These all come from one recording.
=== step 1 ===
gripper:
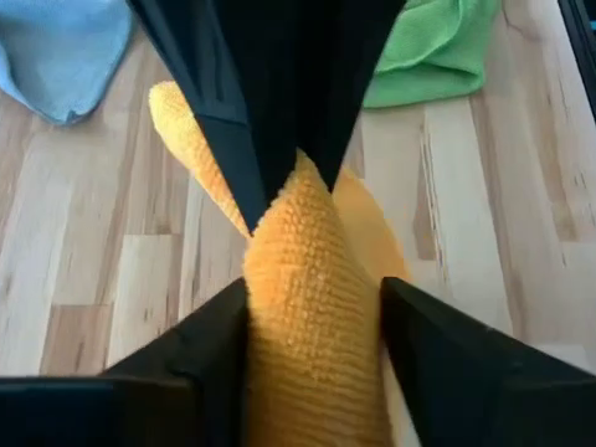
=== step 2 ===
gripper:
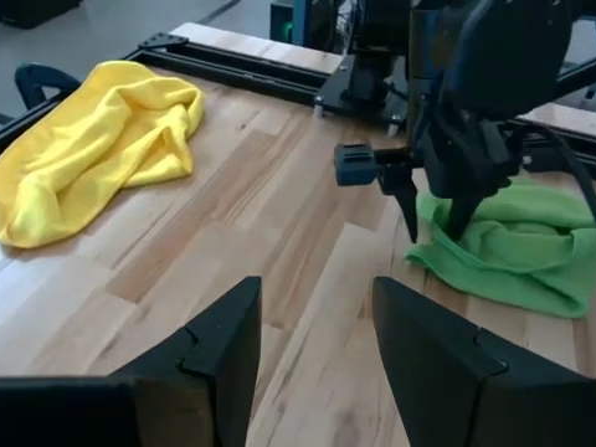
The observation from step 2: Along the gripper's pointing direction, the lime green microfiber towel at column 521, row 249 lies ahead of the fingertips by 25.0cm.
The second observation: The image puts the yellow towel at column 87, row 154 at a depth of 44.5cm.
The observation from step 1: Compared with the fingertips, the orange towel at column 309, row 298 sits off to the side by 0.5cm to the left.
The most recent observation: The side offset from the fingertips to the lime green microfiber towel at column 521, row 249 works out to 20.8cm to the right.
